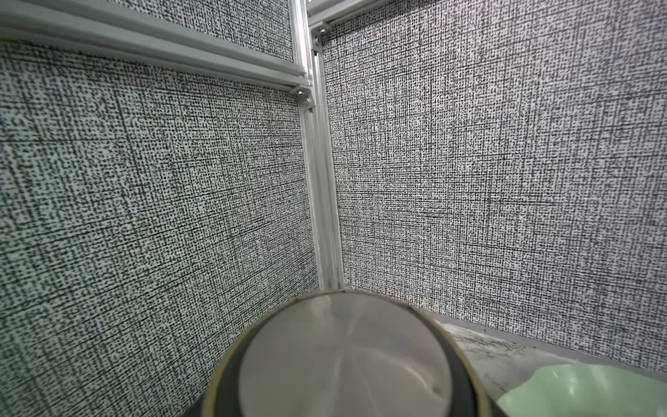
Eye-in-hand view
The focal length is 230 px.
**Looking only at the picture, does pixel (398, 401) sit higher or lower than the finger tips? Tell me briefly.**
In the picture, pixel (398, 401) appears lower than the finger tips.

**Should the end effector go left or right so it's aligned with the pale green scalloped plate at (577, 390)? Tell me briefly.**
Right, I think.

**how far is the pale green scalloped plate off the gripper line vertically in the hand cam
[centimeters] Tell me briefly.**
Target offset 13.4 cm down.

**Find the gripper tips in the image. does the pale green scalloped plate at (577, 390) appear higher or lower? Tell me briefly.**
In the image, the pale green scalloped plate at (577, 390) appears lower than the gripper tips.

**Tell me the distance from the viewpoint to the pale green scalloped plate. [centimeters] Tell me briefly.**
20.4 cm from the camera.

